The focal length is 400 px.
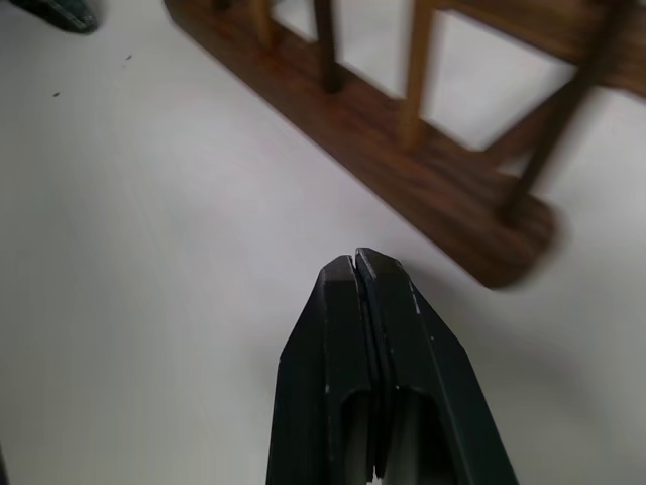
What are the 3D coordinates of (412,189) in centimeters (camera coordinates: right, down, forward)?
(2.9, -1.6, 12.3)

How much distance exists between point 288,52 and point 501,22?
0.093 metres

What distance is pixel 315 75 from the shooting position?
15.0cm

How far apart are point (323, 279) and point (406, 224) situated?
0.065 meters

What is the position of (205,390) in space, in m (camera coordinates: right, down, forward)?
(-0.033, 0.044, 0.117)

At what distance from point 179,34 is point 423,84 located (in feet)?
0.528

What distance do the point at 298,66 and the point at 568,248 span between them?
11.5cm

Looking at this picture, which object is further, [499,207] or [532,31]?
[532,31]

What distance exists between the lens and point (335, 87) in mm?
143

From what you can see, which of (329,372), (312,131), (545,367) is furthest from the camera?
(312,131)

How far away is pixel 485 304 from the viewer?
4.60 inches

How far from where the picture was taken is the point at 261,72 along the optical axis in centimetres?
16.0

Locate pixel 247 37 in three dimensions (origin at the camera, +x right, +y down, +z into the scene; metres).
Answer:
(-0.030, -0.088, 0.169)

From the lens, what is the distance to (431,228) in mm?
125

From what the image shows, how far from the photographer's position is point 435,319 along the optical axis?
0.070m

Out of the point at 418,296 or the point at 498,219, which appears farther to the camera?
the point at 498,219

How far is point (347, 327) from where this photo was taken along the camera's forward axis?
6.7 centimetres

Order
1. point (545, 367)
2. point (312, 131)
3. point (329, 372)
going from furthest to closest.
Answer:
point (312, 131) → point (545, 367) → point (329, 372)

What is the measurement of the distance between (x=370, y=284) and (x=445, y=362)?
2.0cm

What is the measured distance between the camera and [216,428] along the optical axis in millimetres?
112

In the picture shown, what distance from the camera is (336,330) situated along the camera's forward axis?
0.216ft

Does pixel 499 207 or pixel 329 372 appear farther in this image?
pixel 499 207

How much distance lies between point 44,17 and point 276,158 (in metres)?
0.175
